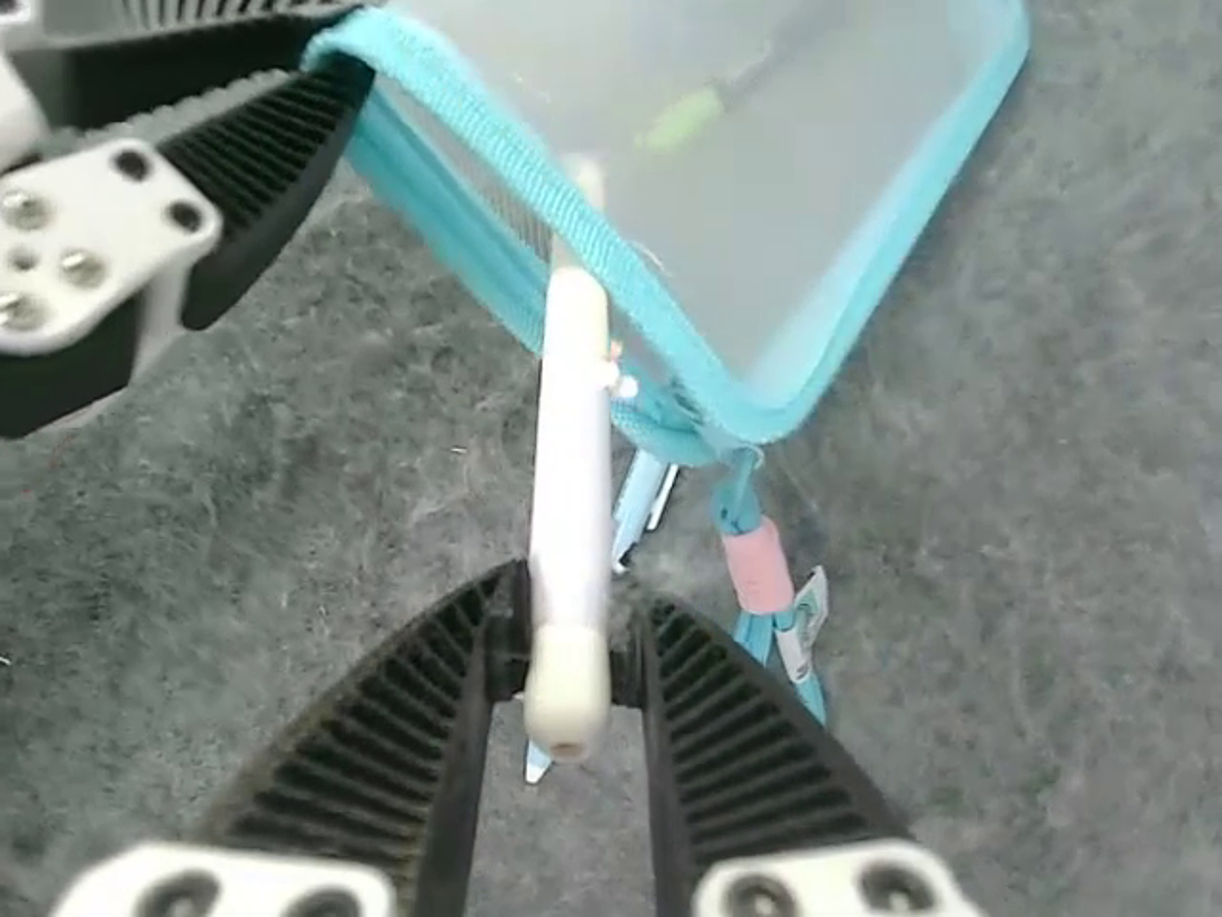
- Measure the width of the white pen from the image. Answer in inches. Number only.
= 0.5
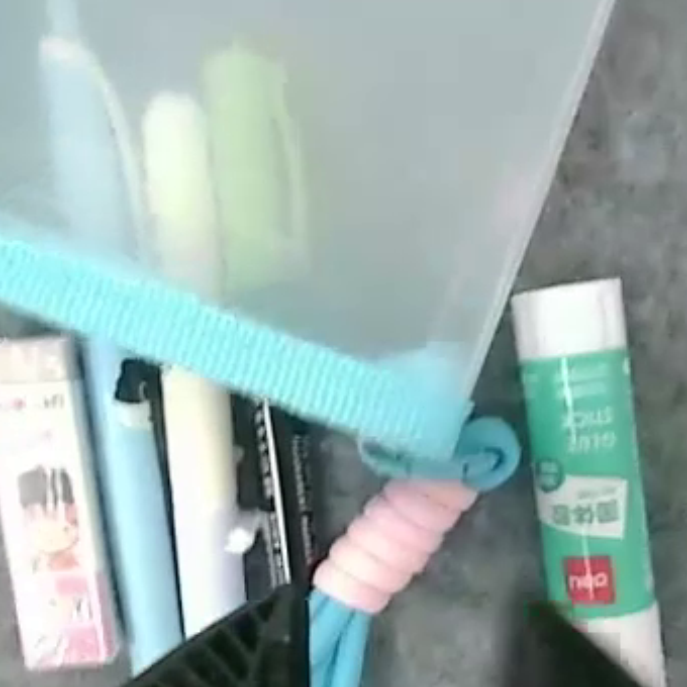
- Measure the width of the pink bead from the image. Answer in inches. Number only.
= 0.6
